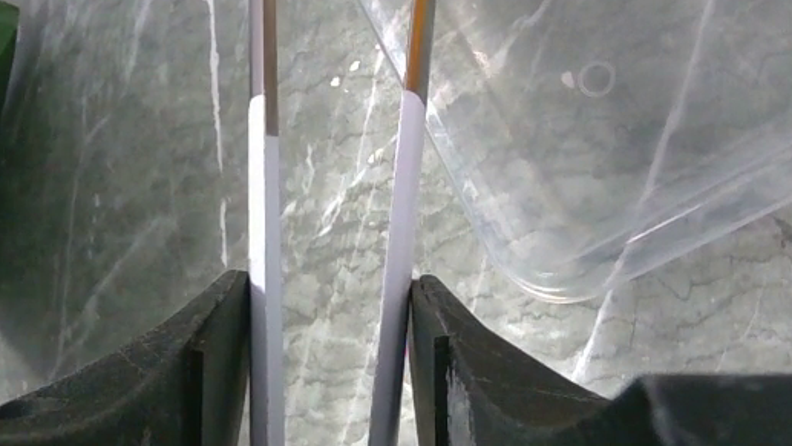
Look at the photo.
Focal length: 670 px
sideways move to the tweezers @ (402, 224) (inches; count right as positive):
0.6
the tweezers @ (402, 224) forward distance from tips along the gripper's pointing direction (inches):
0.3
